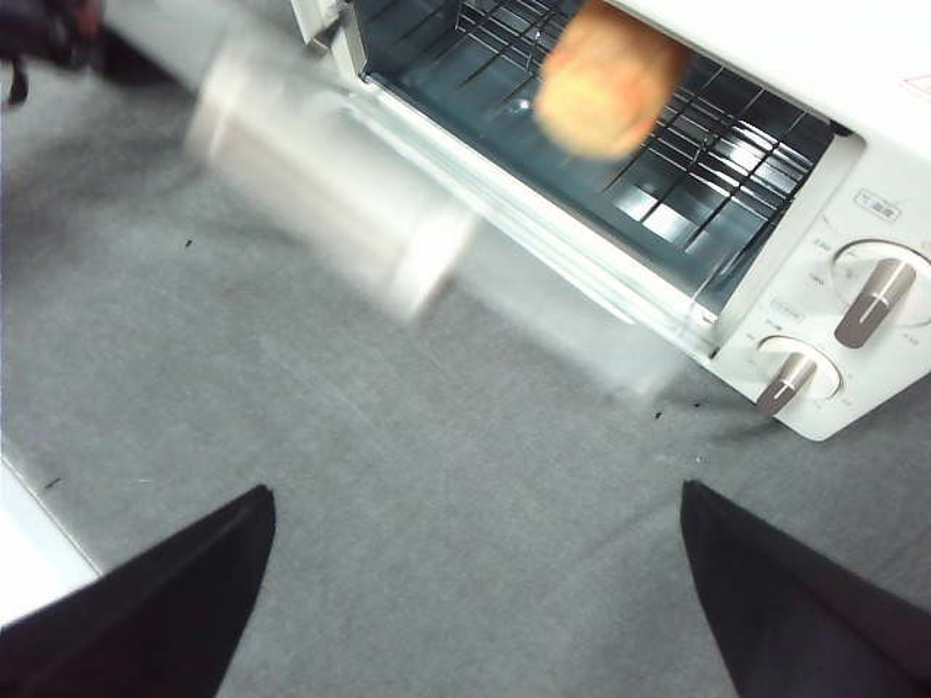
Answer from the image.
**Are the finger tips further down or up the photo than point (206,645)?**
Up

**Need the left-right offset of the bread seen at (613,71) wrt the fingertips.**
5.4 centimetres to the right

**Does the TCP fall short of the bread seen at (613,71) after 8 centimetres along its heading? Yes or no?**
Yes

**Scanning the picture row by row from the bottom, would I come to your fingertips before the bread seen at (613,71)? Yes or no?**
Yes

